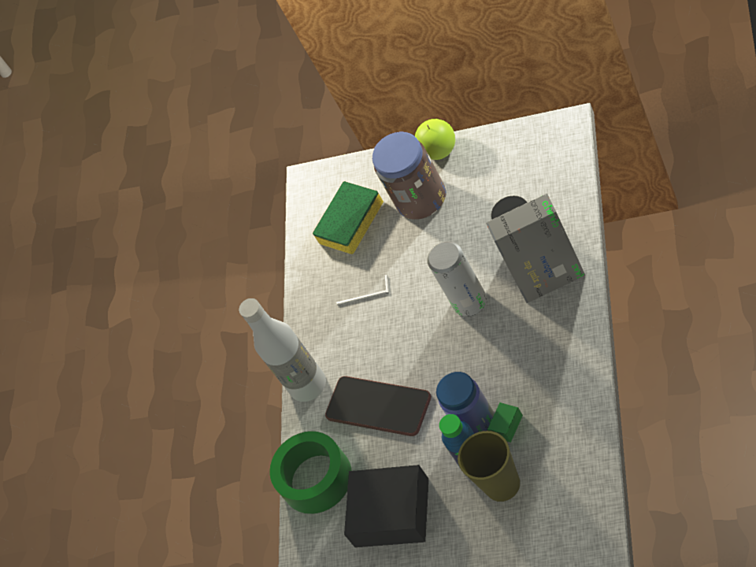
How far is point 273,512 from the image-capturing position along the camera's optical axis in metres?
3.69

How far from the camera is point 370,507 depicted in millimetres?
2632

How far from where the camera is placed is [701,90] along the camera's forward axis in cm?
387.7

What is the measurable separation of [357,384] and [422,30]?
773 mm

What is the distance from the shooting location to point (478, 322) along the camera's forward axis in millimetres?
2787

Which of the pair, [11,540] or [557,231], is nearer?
[557,231]

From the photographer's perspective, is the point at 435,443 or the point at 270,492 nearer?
the point at 435,443

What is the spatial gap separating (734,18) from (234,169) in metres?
1.13

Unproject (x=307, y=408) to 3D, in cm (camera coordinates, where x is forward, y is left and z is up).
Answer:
(280.8, 10.5, -18.5)

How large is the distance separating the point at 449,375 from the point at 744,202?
1268 mm

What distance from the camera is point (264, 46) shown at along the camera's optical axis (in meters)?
4.34

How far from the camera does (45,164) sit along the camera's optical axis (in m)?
4.38

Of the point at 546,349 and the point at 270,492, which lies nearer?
the point at 546,349

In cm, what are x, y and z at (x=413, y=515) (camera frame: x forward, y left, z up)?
(260.3, -4.9, -31.9)

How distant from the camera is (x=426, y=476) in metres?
2.67

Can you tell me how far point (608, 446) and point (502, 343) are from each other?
24.1cm

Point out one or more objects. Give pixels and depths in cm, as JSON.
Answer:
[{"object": "can", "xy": [457, 279], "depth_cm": 271.0}, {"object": "hex key", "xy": [368, 295], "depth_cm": 287.1}]

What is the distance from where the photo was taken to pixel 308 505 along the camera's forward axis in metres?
2.69
